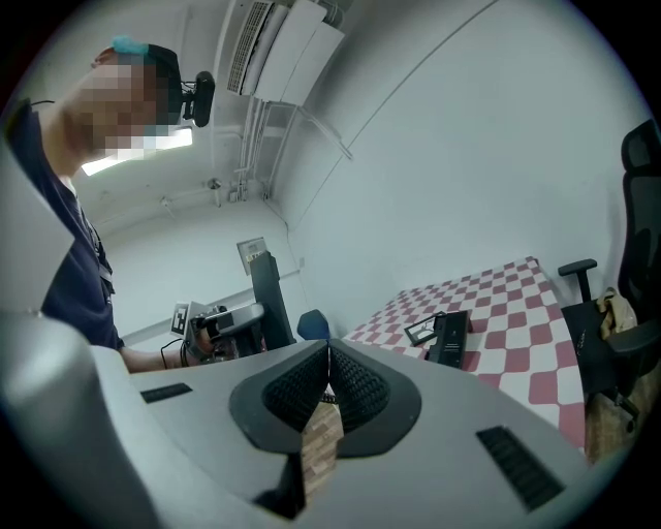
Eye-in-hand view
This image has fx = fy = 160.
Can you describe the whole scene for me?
A fisheye view shows a plain room with white walls, with pale grey and black equipment filling the foreground. A person in a dark top stands on the left, while a table with a red and white checked cloth and a black office chair are on the right. A white unit with pipes is mounted up near the ceiling.

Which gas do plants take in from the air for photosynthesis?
Carbon dioxide

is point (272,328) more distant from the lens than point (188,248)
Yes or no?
No.

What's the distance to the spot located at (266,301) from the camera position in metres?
0.22

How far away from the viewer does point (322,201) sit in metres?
1.77

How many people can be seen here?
There is one person in view.

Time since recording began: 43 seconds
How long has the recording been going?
43 seconds

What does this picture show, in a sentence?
It shows a wide-angle view from a robot or gripper camera of a person standing in a white room with a checked tablecloth and an office chair.

